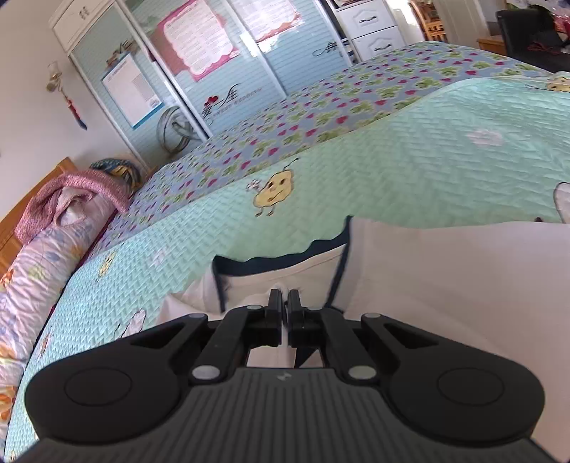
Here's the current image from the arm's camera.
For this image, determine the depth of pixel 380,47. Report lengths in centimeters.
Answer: 149.2 cm.
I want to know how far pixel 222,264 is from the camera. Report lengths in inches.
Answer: 12.7 in.
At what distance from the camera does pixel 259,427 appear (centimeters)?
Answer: 3.9 cm.
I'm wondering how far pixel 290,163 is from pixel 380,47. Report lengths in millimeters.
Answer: 1738 mm.
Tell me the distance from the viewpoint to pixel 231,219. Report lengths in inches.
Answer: 16.3 in.
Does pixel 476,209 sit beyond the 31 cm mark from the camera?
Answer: Nope.
